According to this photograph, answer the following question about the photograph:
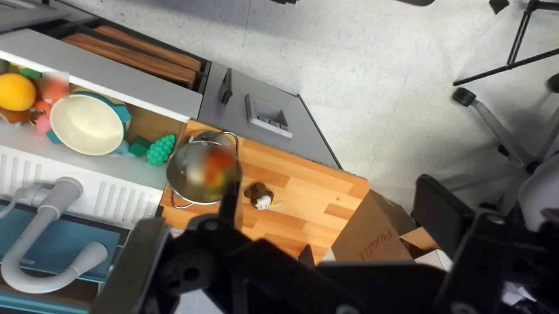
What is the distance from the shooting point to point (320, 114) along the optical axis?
1249mm

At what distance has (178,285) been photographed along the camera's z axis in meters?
0.089

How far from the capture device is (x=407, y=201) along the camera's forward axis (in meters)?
1.495

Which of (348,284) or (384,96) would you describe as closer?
(348,284)

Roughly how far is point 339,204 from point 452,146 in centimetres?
93.7

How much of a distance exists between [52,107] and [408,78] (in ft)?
3.687

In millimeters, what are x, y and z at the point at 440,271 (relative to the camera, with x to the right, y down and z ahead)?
(48, 34, 97)

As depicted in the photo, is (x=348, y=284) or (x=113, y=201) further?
(x=113, y=201)

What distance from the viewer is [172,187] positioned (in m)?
0.560

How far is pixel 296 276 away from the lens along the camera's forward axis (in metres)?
0.085

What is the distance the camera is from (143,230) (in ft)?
0.348

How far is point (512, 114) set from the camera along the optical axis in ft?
4.485

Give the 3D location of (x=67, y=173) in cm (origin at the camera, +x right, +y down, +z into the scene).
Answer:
(-39.8, 2.8, 60.1)

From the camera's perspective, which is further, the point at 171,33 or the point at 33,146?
the point at 171,33

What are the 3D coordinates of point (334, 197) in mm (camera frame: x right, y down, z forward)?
(116, 83, 680)

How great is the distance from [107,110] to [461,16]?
1.175m

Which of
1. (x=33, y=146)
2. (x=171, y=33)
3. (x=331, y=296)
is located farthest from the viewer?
(x=171, y=33)

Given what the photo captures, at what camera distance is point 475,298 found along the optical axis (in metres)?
0.075

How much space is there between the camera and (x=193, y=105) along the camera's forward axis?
0.630 metres

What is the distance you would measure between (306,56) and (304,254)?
70.4 centimetres

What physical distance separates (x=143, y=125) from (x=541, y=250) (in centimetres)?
68.3

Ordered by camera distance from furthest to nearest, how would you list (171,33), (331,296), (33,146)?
(171,33)
(33,146)
(331,296)

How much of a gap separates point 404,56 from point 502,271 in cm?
122.9
